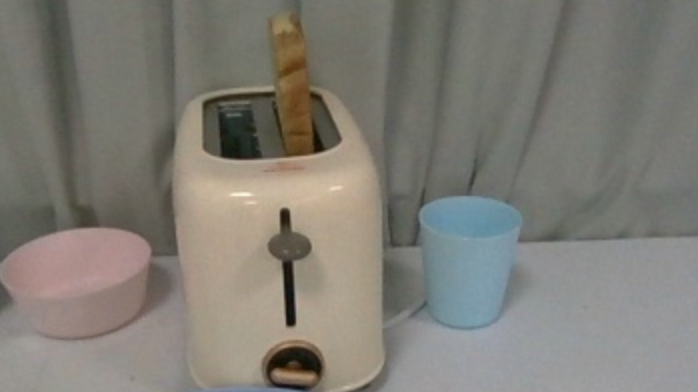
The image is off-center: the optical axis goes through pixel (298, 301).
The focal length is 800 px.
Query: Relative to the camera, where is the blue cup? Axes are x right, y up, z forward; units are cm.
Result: (11.7, 0.1, 60.0)
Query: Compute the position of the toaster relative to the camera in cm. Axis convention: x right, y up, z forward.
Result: (-1.2, 4.1, 46.4)
